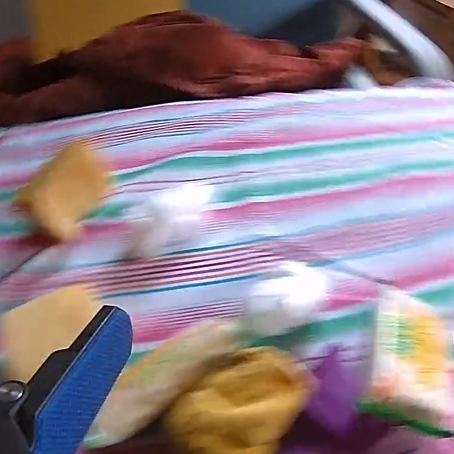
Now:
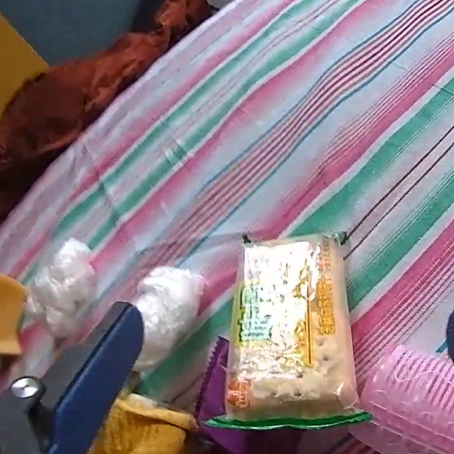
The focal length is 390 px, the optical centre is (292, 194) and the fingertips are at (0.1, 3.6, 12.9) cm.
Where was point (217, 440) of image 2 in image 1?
[322, 418]
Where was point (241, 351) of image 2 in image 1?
[391, 357]
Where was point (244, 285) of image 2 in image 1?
[389, 314]
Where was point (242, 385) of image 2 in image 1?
[392, 381]
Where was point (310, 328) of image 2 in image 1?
[432, 364]
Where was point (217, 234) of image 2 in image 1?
[347, 264]
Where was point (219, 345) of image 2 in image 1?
[333, 346]
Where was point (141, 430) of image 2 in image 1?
[278, 384]
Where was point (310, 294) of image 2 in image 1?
[434, 343]
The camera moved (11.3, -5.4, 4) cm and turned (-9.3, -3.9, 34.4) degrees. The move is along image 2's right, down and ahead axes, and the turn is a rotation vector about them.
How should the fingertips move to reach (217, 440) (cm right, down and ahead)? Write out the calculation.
Same point in image 1: (322, 418)
Lens distortion: too large to triangulate
Depth: about 14.3 cm
Right of the camera: about -3.3 cm
Down from the camera: about 10.7 cm
From the fingertips = (right, down, depth) - fingertips = (-3.3, 10.7, 14.3) - (0.1, 3.6, 12.9) = (-3.4, 7.1, 1.4) cm
Between the fingers? no
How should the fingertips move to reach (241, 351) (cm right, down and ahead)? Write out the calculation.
Same point in image 1: (391, 357)
Lens distortion: too large to triangulate
Depth: about 14.8 cm
Right of the camera: about -2.1 cm
Down from the camera: about 6.3 cm
From the fingertips = (right, down, depth) - fingertips = (-2.1, 6.3, 14.8) - (0.1, 3.6, 12.9) = (-2.2, 2.7, 1.9) cm
Between the fingers? no
